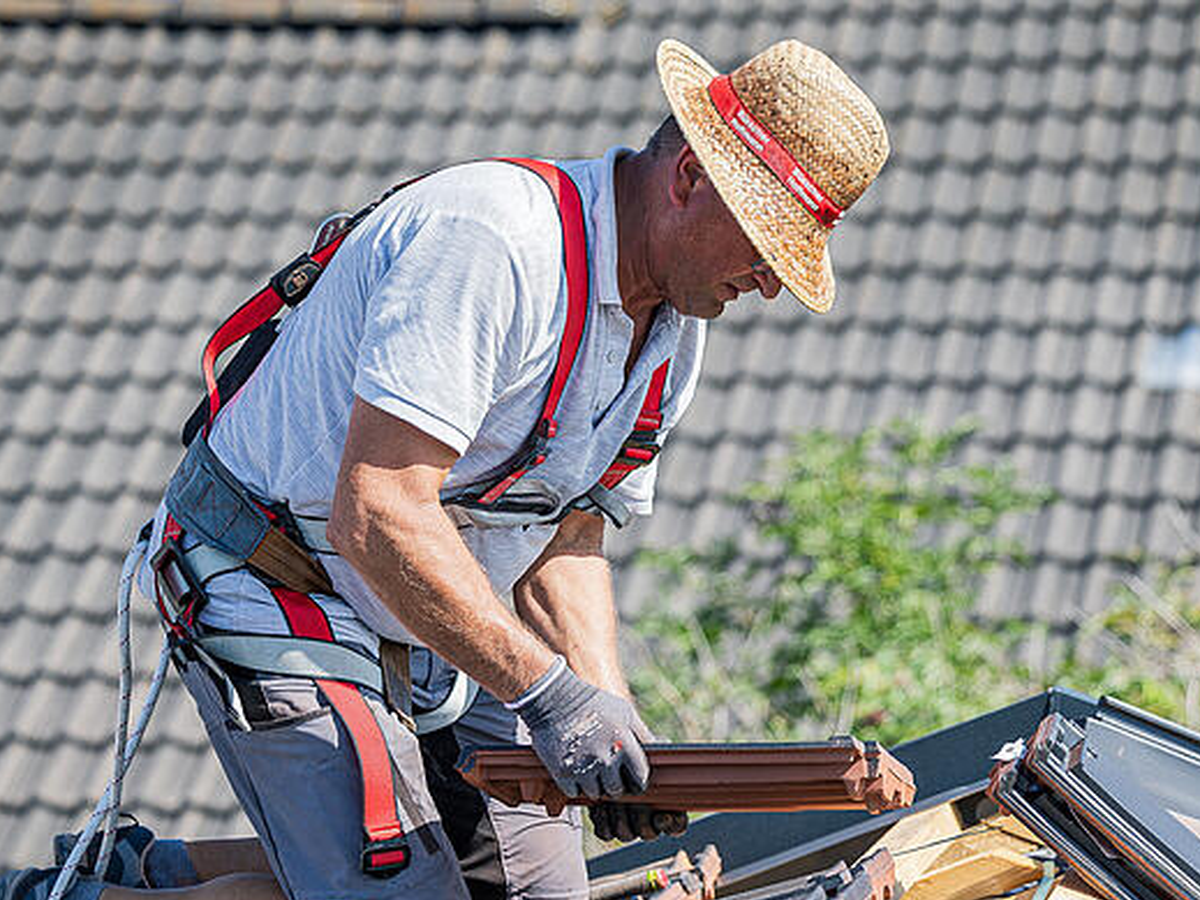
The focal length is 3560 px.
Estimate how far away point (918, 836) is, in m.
5.102
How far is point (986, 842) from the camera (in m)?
5.152
